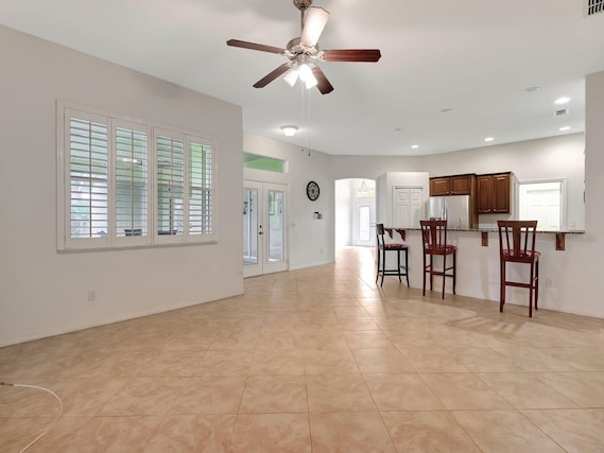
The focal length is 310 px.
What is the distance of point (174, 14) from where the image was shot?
2603 millimetres

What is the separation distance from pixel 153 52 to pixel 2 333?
3.09 m

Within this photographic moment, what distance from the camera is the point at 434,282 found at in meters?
5.10

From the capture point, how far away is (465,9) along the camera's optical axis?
2.54m

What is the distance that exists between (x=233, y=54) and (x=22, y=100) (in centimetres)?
206

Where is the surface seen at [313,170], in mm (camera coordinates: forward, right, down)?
(7804, 289, -1429)

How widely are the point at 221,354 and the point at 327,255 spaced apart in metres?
5.71

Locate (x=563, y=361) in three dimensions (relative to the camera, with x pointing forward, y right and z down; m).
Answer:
(2.55, 2.15, 1.11)

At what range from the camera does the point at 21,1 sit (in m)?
2.47

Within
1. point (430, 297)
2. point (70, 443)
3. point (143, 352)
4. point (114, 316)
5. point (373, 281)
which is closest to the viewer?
point (70, 443)

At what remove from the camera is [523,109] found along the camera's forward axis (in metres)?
4.91

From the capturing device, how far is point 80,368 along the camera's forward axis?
7.95 feet

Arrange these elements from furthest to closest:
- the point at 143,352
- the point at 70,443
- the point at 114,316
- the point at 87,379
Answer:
the point at 114,316 → the point at 143,352 → the point at 87,379 → the point at 70,443

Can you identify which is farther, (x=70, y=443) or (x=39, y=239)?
(x=39, y=239)

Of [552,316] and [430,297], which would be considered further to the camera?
[430,297]

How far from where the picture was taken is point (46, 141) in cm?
302

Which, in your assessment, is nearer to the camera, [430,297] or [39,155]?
[39,155]

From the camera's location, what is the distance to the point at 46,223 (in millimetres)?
3032

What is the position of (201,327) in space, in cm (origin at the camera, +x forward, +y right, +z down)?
(336, -111, 111)

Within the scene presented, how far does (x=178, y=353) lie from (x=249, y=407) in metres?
1.08

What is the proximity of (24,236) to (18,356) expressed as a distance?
1.09 m

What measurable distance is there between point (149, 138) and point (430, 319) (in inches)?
158

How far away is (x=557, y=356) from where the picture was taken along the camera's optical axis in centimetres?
262
